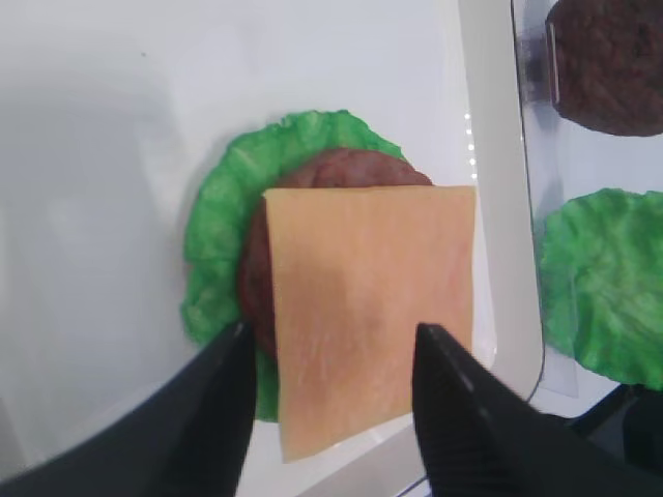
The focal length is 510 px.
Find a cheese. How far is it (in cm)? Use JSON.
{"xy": [371, 263], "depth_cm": 16.8}
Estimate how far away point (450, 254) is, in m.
0.186
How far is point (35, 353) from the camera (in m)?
0.162
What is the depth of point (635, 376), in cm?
30.4
